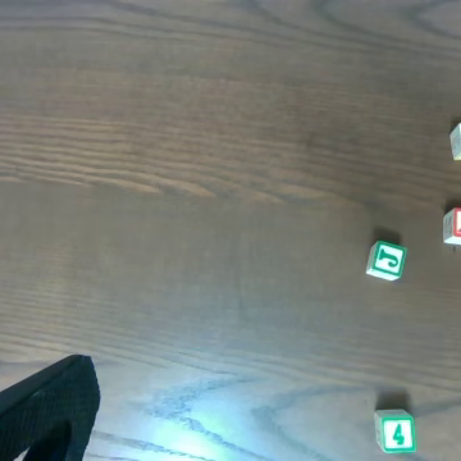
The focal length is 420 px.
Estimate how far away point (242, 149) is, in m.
0.463
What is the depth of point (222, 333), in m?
0.420
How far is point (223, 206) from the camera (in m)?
0.449
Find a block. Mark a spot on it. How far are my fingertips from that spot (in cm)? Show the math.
Where the fingertips would meet: at (280, 378), depth ≈ 9.5 cm
Block: at (393, 420), depth ≈ 37.0 cm
Ahead = object depth − fingertip depth = 37.0 − 9.5 = 27.5 cm
Right of the fingertips ≈ 9.9 cm
Down from the fingertips ≈ 13.6 cm
Straight-line distance = √(ahead² + right² + down²) = √(27.5² + 9.9² + 13.6²) = 32.2 cm
